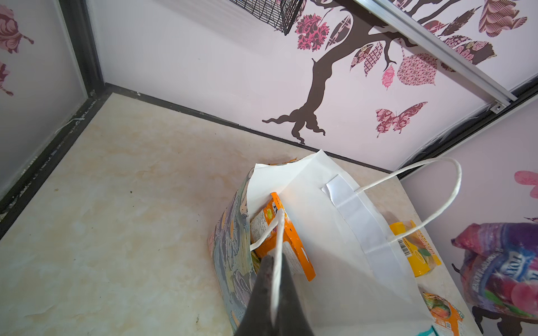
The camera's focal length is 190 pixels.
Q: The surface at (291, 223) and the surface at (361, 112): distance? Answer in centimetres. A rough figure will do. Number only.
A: 52
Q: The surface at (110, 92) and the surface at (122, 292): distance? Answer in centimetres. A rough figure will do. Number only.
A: 45
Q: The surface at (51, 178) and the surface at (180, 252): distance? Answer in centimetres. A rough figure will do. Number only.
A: 26
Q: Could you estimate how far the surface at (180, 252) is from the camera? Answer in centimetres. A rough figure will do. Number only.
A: 35
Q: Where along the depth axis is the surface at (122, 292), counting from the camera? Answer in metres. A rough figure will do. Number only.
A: 0.29
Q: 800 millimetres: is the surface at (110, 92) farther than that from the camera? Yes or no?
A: No.
